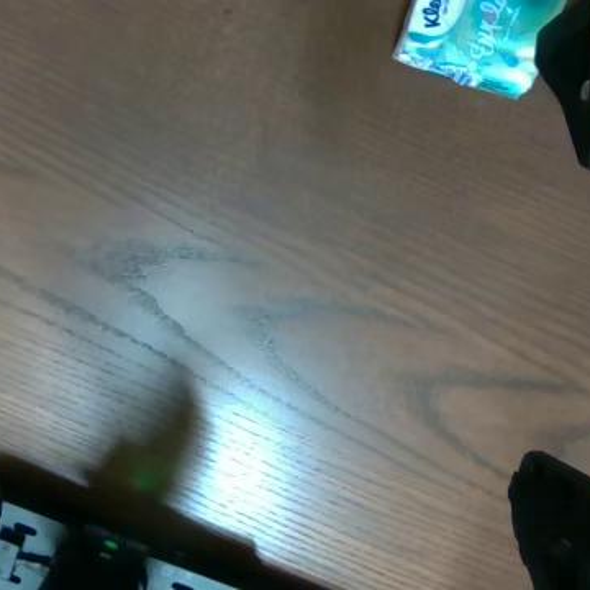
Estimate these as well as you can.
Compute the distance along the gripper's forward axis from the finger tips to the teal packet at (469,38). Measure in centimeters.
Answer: Looks like 22.6 cm.
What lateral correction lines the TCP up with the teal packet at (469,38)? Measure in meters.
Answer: 0.112 m to the right, roughly.
